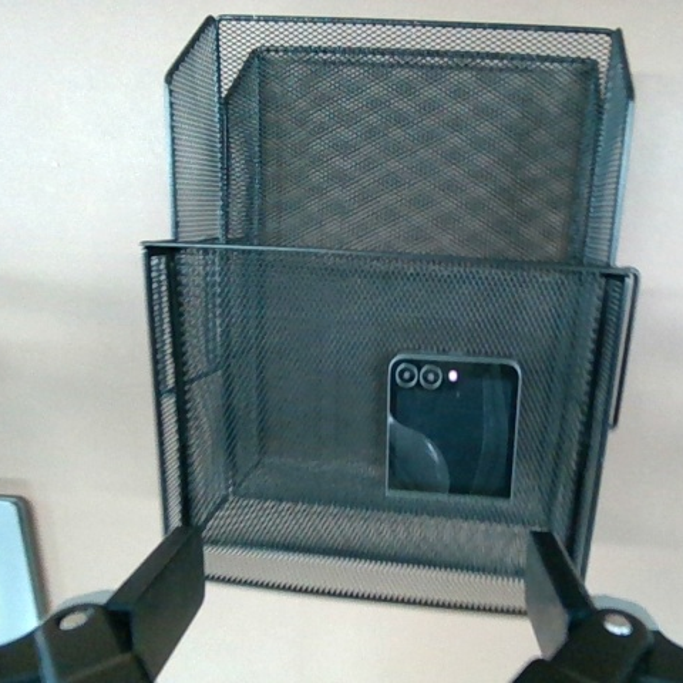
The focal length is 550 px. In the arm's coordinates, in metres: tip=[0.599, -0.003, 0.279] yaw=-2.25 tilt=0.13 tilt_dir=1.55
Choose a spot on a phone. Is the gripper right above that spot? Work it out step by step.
Phone: pixel (451, 404)
Spot straight below the gripper: (410, 402)
Offset right in the image ≈ 0.023 m
Offset up in the image ≈ -0.001 m
Image right, in the arm's axes = (cos(yaw), sin(yaw)) = (cos(-2.25), sin(-2.25)) = (-0.628, -0.778)
Image up, in the arm's axes = (-sin(yaw), cos(yaw)) = (0.778, -0.628)
Move = offset right × image right + offset up × image up = 0.023 × (-0.628, -0.778) + (-0.001) × (0.778, -0.628) = (-0.015, -0.017) m
Goal = tip + move = (0.599, -0.003) + (-0.015, -0.017) = (0.584, -0.020) m
Distance to move = √((-0.015)² + (-0.017)²) = 0.023 m
Lined up (within 0.02 m)? 0.023 ≥ 0.02, so no
